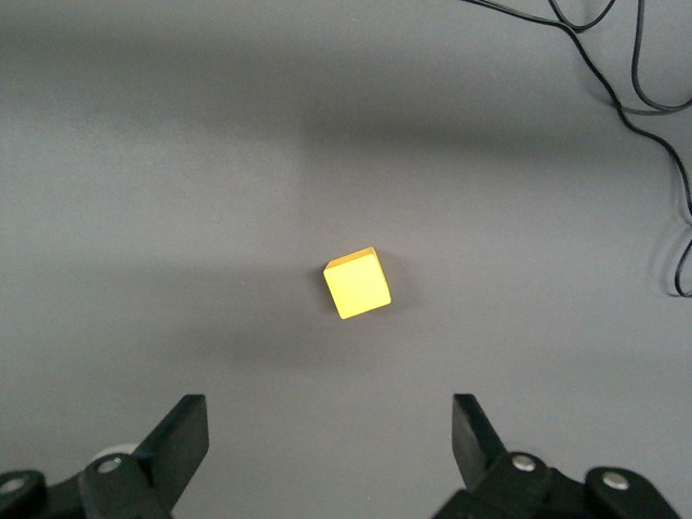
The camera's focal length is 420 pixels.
* **the block at (358, 283) physical width (cm):** 5
* **the block at (358, 283) camera depth (cm):** 39
